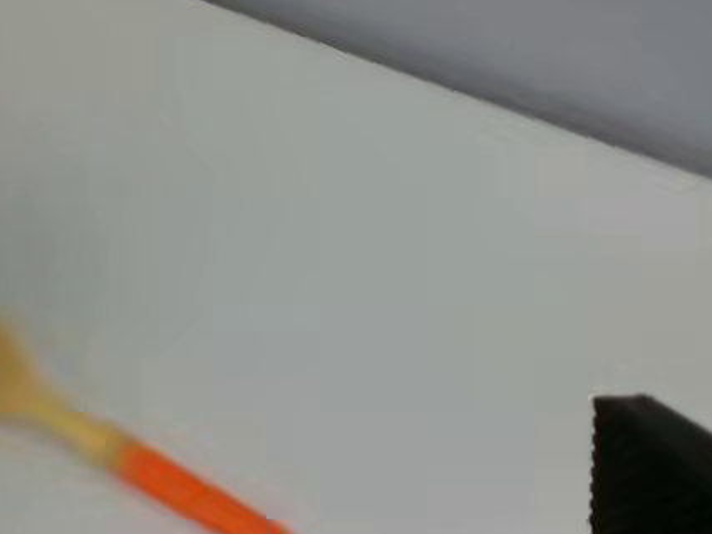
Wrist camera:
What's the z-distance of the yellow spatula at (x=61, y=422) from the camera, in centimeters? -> Approx. 38.2 centimeters
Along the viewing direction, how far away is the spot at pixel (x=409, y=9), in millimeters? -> Approx. 466 millimeters
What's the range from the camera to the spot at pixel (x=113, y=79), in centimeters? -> Approx. 45.1 centimeters
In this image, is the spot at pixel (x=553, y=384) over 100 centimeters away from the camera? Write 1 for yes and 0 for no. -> 0
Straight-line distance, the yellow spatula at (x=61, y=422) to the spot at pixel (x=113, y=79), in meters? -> Approx. 0.158 meters
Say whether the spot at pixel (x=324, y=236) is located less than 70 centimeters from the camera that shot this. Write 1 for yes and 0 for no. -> 1
